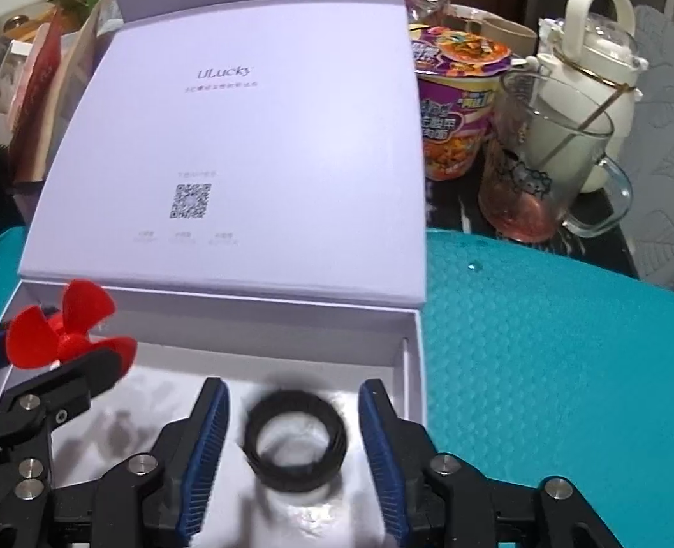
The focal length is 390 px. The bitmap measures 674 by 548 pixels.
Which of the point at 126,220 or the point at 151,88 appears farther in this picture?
the point at 151,88

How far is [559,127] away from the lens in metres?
0.196

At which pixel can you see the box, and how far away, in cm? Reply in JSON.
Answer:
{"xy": [413, 360], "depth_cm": 15.8}

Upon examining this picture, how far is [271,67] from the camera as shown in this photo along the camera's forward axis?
20.3 cm

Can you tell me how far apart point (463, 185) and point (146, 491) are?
0.318 meters

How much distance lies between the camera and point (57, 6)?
1.001ft

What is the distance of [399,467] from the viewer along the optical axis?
0.077 metres

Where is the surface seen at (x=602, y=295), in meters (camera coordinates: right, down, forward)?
(0.183, 0.013, 0.224)

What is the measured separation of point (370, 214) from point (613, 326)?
18.2 centimetres

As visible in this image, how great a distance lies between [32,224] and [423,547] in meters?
0.245

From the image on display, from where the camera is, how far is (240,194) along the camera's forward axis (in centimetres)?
17.8

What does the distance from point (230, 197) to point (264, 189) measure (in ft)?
0.055

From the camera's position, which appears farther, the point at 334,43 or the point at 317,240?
the point at 334,43

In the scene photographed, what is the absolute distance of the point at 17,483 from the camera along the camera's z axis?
0.053 m

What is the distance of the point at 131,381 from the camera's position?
193 millimetres

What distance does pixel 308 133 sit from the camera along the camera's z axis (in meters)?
0.187

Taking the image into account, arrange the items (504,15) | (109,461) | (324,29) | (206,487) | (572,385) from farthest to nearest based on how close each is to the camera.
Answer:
(504,15)
(324,29)
(572,385)
(109,461)
(206,487)

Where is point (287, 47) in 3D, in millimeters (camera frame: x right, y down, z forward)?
(-26, -137, 208)

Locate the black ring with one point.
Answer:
(294, 446)

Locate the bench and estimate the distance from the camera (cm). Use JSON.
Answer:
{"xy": [556, 333], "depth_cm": 21.0}

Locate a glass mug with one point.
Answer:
(544, 168)
